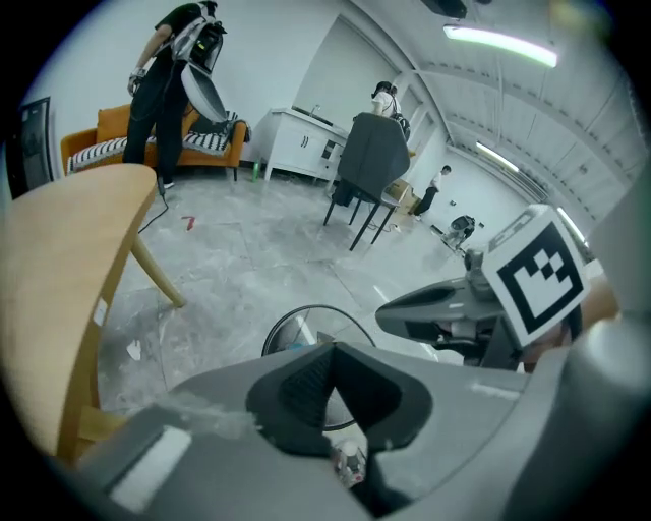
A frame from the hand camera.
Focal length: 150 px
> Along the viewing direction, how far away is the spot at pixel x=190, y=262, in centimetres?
51.8
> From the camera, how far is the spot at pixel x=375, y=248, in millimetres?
1277
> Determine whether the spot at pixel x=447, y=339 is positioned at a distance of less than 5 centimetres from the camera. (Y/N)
N.
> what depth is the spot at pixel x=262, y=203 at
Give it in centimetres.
109.7
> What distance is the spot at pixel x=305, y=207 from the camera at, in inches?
52.8
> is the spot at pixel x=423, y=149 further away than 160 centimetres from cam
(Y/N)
Y.
